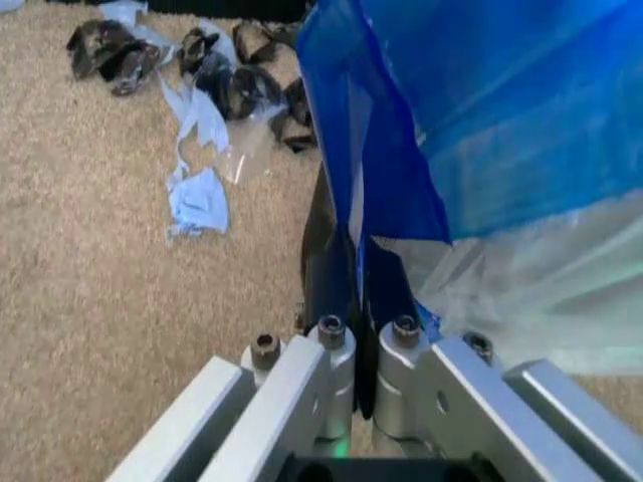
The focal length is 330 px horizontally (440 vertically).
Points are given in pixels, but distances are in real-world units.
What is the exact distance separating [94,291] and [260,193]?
0.17m

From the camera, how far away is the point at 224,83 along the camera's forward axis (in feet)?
1.24

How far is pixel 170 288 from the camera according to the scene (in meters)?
0.29

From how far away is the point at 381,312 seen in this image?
9.6 cm

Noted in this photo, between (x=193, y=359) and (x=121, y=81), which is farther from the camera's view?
(x=121, y=81)

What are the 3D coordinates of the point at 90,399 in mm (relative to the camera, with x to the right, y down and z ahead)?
(-175, 89, 246)

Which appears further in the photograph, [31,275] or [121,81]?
[121,81]

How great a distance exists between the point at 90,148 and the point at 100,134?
1.5 cm

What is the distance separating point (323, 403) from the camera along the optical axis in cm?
8.0

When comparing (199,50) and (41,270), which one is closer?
(41,270)

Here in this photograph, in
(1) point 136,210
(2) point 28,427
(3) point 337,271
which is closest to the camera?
(3) point 337,271

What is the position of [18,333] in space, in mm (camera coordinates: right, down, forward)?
(-231, 52, 248)

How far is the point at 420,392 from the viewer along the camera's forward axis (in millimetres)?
82

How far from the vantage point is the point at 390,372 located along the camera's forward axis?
8.7cm

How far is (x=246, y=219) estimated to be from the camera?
13.43 inches

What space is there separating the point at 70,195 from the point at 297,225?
0.21m

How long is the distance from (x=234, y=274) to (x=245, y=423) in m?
0.26

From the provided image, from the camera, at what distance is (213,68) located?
37.1 cm

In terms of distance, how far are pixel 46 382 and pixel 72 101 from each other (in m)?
0.21

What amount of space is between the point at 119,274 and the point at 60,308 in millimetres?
45

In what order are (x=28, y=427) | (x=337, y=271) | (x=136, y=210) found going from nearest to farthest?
1. (x=337, y=271)
2. (x=28, y=427)
3. (x=136, y=210)

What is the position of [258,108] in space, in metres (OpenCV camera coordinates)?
(-0.073, -0.118, 0.387)

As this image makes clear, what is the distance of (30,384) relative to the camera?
0.24 m
